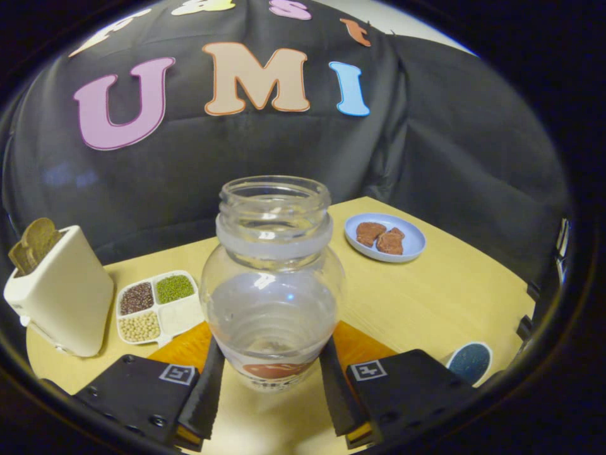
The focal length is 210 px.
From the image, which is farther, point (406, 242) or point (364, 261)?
point (406, 242)

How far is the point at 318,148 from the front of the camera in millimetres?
634

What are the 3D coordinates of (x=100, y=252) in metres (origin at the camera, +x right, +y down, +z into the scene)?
(-0.569, 0.075, 0.371)

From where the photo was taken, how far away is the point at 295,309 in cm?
7.5

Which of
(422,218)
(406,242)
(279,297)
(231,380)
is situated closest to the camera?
(279,297)

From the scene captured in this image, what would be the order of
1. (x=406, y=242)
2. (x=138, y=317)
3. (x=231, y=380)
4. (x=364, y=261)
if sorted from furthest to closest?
1. (x=406, y=242)
2. (x=364, y=261)
3. (x=138, y=317)
4. (x=231, y=380)

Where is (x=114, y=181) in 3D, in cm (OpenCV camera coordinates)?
(-45.9, -14.1, 34.1)

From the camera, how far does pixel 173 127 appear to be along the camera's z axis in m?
0.377

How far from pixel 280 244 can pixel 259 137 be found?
545 millimetres

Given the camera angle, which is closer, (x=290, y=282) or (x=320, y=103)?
(x=290, y=282)

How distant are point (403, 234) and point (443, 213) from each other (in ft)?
1.939

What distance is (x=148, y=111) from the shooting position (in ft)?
1.033

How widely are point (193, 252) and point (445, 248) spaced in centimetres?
59.5

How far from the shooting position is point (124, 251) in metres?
0.419

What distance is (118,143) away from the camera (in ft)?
1.012

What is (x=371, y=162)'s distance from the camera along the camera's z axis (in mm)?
784

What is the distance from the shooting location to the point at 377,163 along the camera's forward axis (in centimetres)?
80.7

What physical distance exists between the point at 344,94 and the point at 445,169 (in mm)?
594

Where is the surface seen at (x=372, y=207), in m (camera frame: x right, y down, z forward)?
(0.228, -0.075, 0.647)

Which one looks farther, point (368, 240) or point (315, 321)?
point (368, 240)

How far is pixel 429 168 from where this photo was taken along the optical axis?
82.8cm

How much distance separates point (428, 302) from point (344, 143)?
630 mm

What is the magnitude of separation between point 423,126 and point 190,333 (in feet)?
3.802
